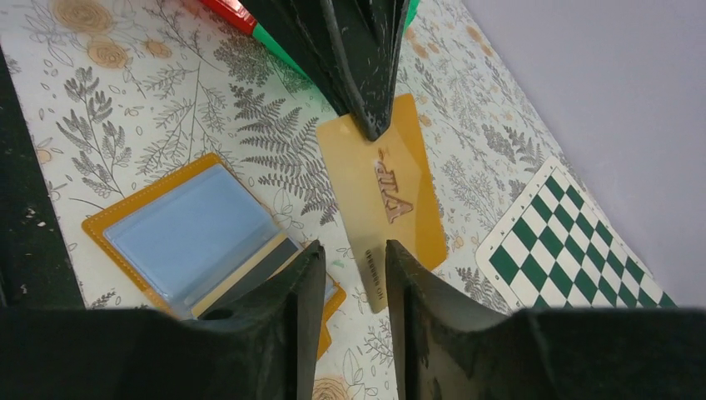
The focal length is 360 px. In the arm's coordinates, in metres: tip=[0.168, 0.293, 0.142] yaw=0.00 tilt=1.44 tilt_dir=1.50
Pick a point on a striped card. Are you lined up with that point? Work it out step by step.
Striped card: pixel (246, 280)
Where the gripper would land, going straight down: (354, 248)
Gap right in the picture ≈ -0.018 m
Gap up in the picture ≈ 0.021 m (measured parallel to the ground, though from here the point appears below the landing spot)
Picture right, in the arm's axes = (cos(yaw), sin(yaw)) = (cos(0.00), sin(0.00)) = (1.000, 0.000)
Picture up, in the arm's axes = (-sin(yaw), cos(yaw)) = (0.000, 1.000)
Move = gap right × picture right + gap up × picture up = -0.018 × (1.000, 0.000) + 0.021 × (0.000, 1.000) = (-0.018, 0.021) m
Target = tip + move = (0.168, 0.293) + (-0.018, 0.021) = (0.150, 0.314) m
Length of the move = √((-0.018)² + 0.021²) = 0.028 m
Lined up (within 0.02 m)? 0.028 ≥ 0.02, so no
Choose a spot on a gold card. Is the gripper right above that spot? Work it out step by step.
Gold card: pixel (392, 191)
Where the gripper would land, going straight down: (354, 248)
Gap right in the picture ≈ 0.011 m
Gap up in the picture ≈ 0.023 m
Picture right, in the arm's axes = (cos(yaw), sin(yaw)) = (cos(0.00), sin(0.00)) = (1.000, 0.000)
Picture up, in the arm's axes = (-sin(yaw), cos(yaw)) = (0.000, 1.000)
Move = gap right × picture right + gap up × picture up = 0.011 × (1.000, 0.000) + 0.023 × (0.000, 1.000) = (0.011, 0.023) m
Target = tip + move = (0.168, 0.293) + (0.011, 0.023) = (0.179, 0.316) m
Length of the move = √(0.011² + 0.023²) = 0.025 m
Lined up (within 0.02 m)? 0.025 ≥ 0.02, so no
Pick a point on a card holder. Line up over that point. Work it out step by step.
Card holder: pixel (191, 238)
Where the gripper would land, going straight down: (354, 248)
Gap right in the picture ≈ -0.058 m
Gap up in the picture ≈ 0.044 m
Picture right, in the arm's axes = (cos(yaw), sin(yaw)) = (cos(0.00), sin(0.00)) = (1.000, 0.000)
Picture up, in the arm's axes = (-sin(yaw), cos(yaw)) = (0.000, 1.000)
Move = gap right × picture right + gap up × picture up = -0.058 × (1.000, 0.000) + 0.044 × (0.000, 1.000) = (-0.058, 0.044) m
Target = tip + move = (0.168, 0.293) + (-0.058, 0.044) = (0.110, 0.337) m
Length of the move = √((-0.058)² + 0.044²) = 0.073 m
Lined up already (within 0.02 m)? 0.073 ≥ 0.02, so no
